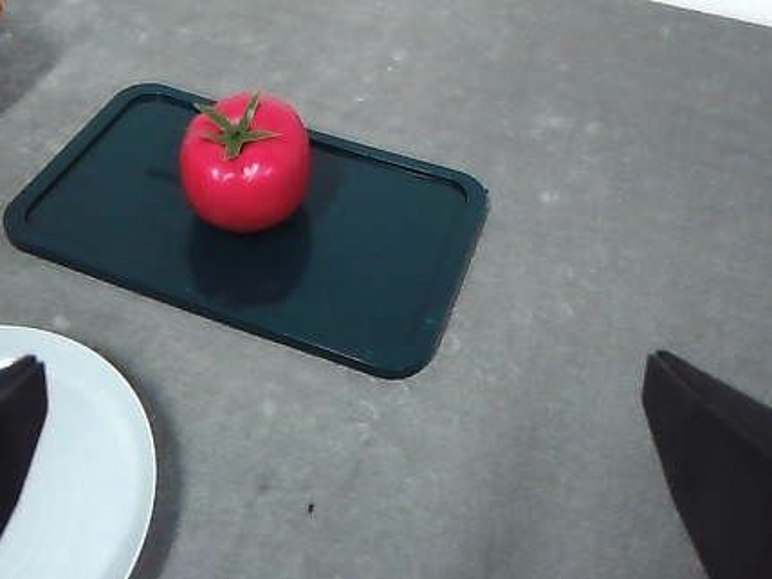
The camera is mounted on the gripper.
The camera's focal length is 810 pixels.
Question: Please report the left/right offset of the tray at (367, 269) from the gripper.
Answer: 13 mm to the right

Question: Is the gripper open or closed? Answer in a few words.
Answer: Open

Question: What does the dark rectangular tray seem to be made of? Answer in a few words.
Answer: Probably plastic

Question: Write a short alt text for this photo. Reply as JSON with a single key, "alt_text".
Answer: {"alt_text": "A shiny red tomato on a dark rectangular tray, with part of a white round plate nearby on a gray surface."}

Question: Distance the end effector must still advance to come level with the tomato at (244, 161)?
Answer: About 325 mm

Question: is the gripper right of the tomato at (244, 161)
Answer: Yep

